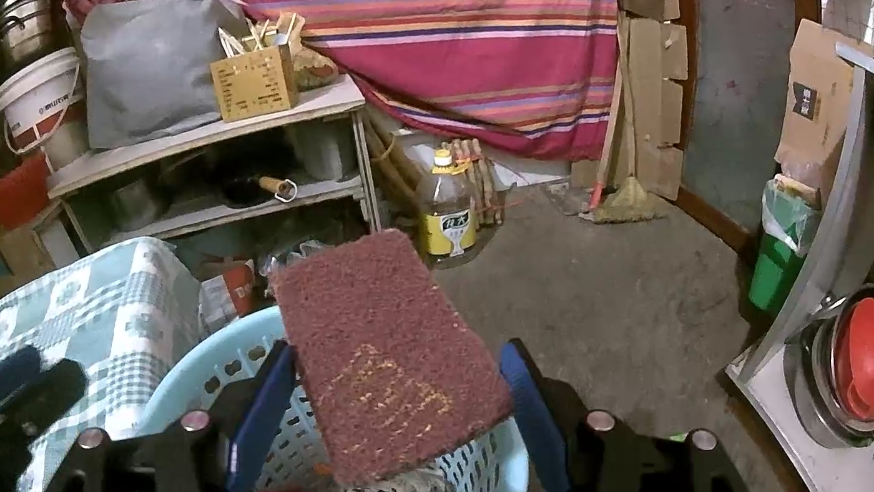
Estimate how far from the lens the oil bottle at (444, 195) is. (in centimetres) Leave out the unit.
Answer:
103.3
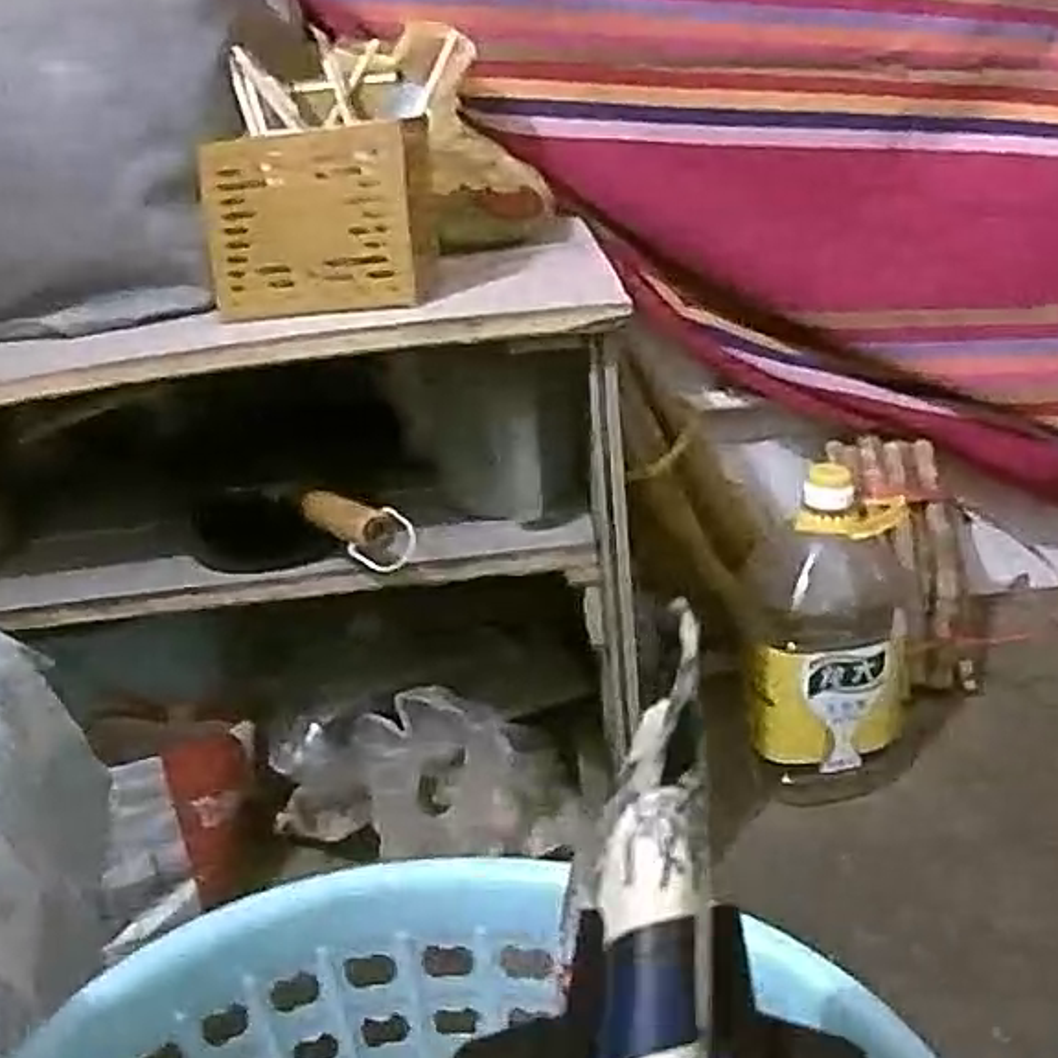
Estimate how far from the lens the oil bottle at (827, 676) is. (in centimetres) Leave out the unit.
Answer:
105.7
